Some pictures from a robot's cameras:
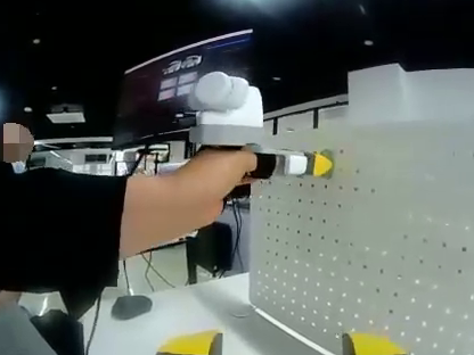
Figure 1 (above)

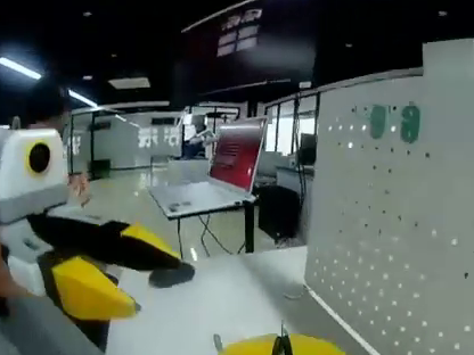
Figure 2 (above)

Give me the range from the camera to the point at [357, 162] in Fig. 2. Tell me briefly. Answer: Approximately 30.2 cm.
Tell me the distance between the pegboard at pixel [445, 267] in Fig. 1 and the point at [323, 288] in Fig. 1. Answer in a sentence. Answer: It's about 19.3 cm.
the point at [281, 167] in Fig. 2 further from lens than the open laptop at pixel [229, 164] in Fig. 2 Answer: Yes.
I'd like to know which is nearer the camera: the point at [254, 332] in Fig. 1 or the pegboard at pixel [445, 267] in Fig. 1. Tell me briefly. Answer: The pegboard at pixel [445, 267] in Fig. 1, it seems.
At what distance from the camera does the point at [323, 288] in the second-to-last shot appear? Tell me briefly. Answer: Depth: 32.3 cm.
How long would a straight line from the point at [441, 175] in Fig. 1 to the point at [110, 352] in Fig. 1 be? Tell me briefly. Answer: Approximately 55.6 cm.
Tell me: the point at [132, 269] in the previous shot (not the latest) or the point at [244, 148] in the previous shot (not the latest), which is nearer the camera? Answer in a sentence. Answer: The point at [244, 148] in the previous shot (not the latest) is the nearer one.
